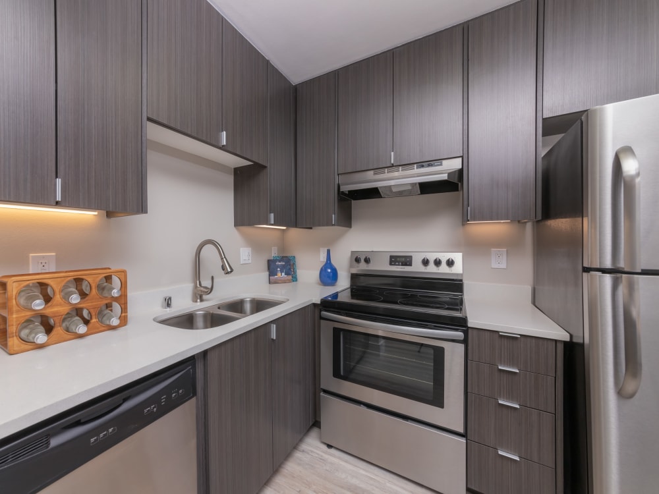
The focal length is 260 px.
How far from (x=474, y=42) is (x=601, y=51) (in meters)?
0.58

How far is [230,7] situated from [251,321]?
1669 millimetres

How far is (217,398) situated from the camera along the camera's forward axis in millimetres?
1055

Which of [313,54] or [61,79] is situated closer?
[61,79]

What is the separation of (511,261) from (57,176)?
2260mm

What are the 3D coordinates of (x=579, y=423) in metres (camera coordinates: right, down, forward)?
(1.05, 0.74, 1.10)

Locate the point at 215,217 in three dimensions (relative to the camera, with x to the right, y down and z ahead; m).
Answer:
(-0.79, -0.20, 1.82)

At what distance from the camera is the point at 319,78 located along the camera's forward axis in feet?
6.56

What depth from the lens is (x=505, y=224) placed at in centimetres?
170

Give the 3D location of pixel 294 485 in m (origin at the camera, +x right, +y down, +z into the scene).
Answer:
(-0.19, 1.28, 1.41)

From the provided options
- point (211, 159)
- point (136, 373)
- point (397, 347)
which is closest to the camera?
point (136, 373)

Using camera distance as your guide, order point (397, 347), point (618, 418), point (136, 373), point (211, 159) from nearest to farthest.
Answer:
point (136, 373), point (618, 418), point (397, 347), point (211, 159)

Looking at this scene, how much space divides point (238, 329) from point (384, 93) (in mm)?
1713

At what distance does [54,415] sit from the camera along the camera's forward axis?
64cm

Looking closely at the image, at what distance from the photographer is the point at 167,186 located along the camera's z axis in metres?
1.52

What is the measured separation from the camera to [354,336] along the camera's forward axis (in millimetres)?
1568

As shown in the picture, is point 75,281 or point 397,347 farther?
point 397,347

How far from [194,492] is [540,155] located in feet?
7.14

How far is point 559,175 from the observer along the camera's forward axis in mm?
1257

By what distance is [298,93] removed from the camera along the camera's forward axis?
2.11 m

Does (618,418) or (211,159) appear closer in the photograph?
(618,418)

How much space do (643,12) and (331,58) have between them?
1580 mm

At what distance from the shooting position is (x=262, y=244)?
7.38 ft
